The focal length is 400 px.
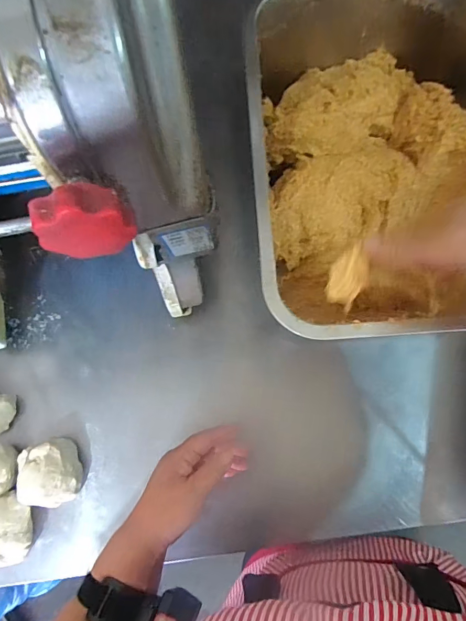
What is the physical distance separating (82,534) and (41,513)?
5.5cm

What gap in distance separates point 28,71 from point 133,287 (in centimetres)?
35.0

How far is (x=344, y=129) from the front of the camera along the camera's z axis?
0.44 meters

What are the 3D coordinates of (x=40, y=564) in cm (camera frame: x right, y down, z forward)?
(-22.5, 30.0, 42.8)

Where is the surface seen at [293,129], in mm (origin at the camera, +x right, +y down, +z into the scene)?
(61, -177, 443)

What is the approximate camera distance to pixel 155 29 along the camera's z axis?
204 mm

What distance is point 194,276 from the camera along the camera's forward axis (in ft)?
1.41

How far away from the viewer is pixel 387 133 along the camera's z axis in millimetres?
459

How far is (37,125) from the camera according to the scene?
0.574 feet

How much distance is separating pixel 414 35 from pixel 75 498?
64.4 cm

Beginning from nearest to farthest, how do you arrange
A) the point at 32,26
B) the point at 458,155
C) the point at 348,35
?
the point at 32,26, the point at 458,155, the point at 348,35

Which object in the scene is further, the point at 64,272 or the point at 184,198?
the point at 64,272

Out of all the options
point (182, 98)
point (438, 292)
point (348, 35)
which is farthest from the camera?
point (348, 35)

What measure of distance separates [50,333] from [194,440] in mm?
244

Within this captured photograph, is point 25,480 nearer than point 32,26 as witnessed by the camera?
No

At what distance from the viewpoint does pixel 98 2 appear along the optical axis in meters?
0.16

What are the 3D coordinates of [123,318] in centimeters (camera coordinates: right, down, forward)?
(-13.5, 1.5, 49.9)

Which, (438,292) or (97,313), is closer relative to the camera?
(438,292)

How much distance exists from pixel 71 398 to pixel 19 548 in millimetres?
174

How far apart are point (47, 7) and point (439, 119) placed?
1.277 feet

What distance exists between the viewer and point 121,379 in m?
0.49

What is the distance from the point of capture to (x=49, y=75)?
164 mm

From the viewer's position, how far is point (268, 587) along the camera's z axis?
1.123 ft
